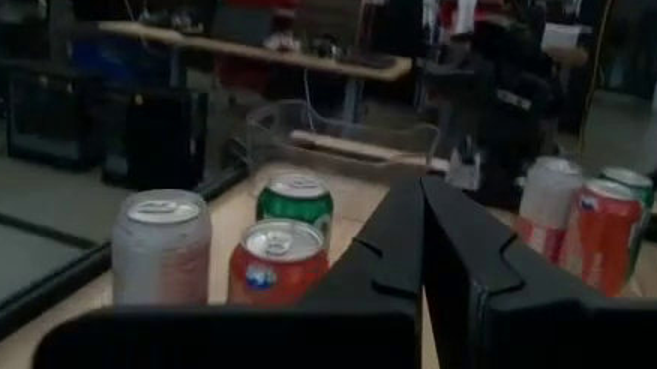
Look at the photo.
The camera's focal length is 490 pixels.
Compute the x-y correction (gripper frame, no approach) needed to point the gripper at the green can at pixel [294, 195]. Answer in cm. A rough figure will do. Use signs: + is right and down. -7, 14
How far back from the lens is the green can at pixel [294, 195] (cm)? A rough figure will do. 39
